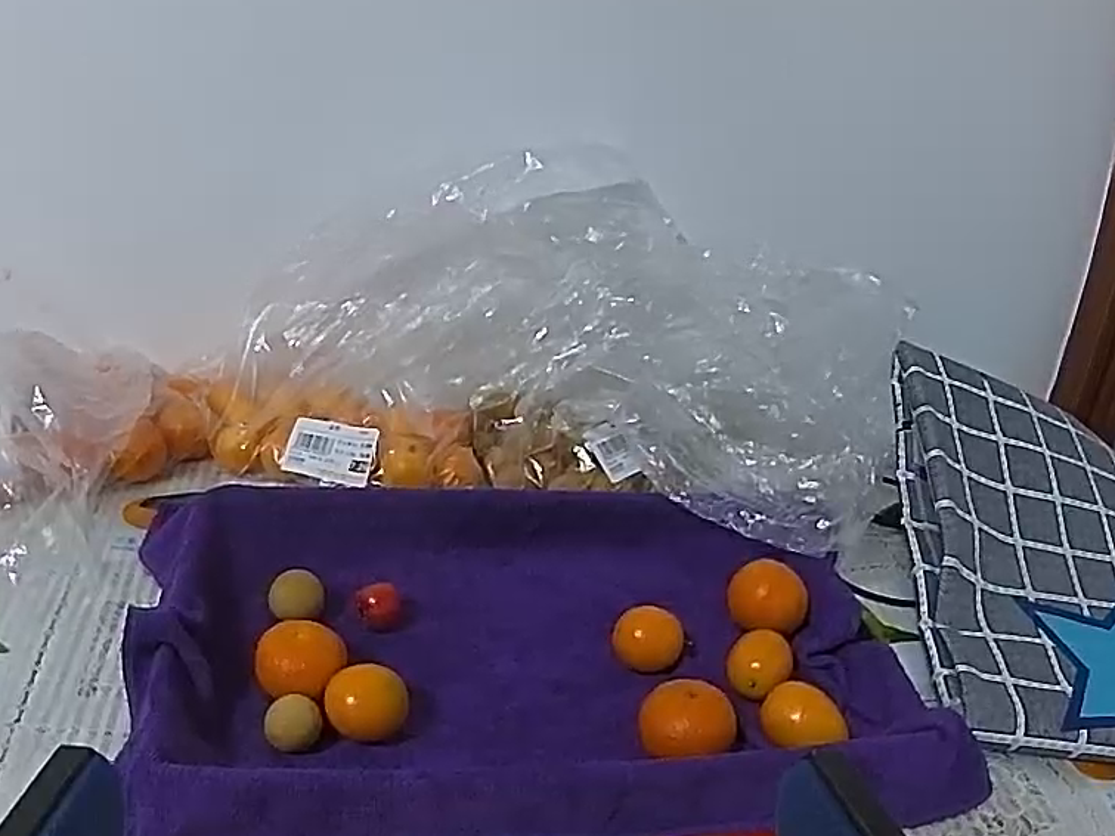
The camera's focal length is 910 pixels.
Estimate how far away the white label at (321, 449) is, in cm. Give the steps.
Real size ≈ 5.7 cm
Edges: (286, 444), (374, 459)
Size in pixels = √((374 − 286)² + (459 − 444)²) = 89 px
Depth = focal length × real size / size in pixels = 910 × 5.7 / 89 = 58.3 cm
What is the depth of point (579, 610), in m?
0.465
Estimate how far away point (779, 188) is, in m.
0.594
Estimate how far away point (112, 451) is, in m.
0.519
